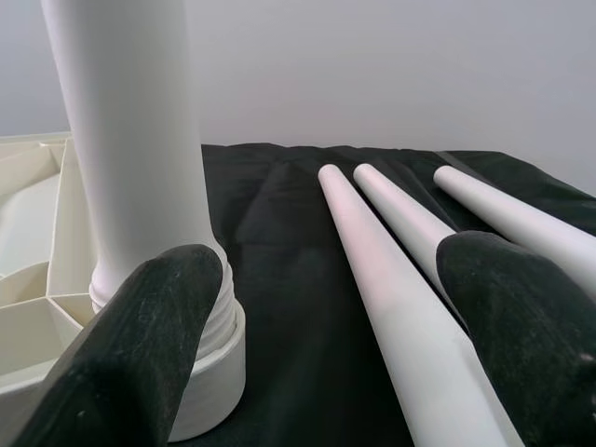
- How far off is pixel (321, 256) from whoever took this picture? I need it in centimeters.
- approximately 27.6 centimeters
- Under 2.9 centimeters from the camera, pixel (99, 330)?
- no
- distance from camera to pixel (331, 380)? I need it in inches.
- approximately 6.8 inches
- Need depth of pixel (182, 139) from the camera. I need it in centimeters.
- approximately 11.1 centimeters
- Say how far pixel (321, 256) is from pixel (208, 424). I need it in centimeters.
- approximately 15.1 centimeters
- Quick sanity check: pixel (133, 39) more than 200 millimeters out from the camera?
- no
